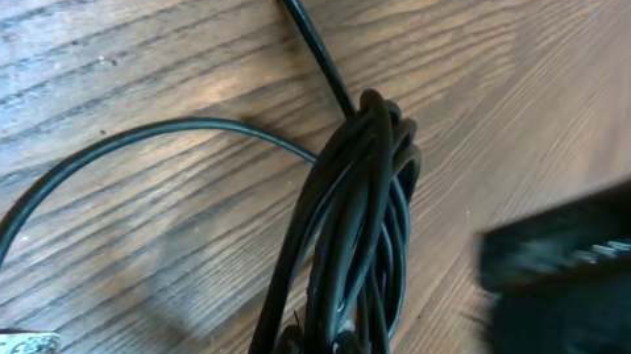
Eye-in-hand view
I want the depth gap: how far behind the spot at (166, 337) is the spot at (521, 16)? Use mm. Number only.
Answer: 158
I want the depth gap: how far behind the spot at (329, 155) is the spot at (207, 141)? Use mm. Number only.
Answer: 28
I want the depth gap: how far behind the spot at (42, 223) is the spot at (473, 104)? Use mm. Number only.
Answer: 156
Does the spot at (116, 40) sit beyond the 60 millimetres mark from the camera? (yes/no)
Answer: Yes.
